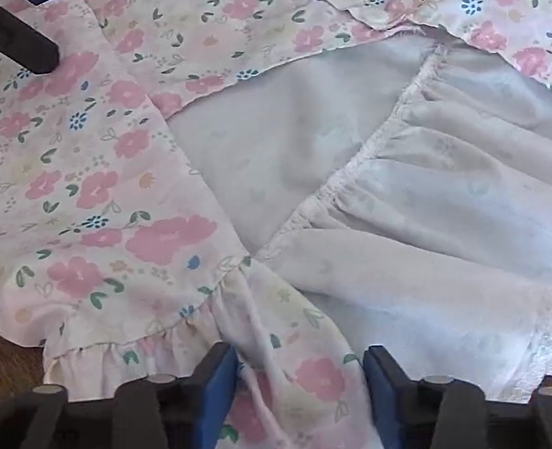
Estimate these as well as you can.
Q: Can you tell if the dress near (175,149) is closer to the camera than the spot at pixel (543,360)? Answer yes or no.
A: no
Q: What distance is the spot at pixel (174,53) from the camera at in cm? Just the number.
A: 24.3
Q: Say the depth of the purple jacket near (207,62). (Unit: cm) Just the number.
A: not found
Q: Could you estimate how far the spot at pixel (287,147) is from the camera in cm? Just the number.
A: 21.2
